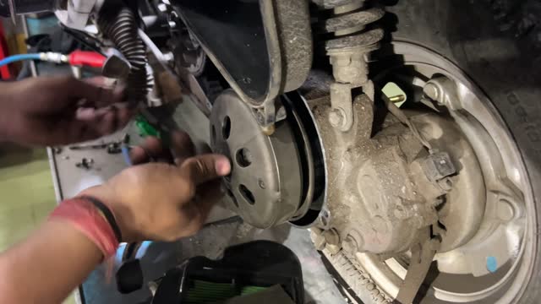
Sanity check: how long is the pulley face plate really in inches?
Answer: 5.1 in
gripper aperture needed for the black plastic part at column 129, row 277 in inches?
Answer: 1.2 in
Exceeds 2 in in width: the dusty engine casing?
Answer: yes
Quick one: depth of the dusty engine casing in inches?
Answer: 26.9 in
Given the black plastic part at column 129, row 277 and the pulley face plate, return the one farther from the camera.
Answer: the black plastic part
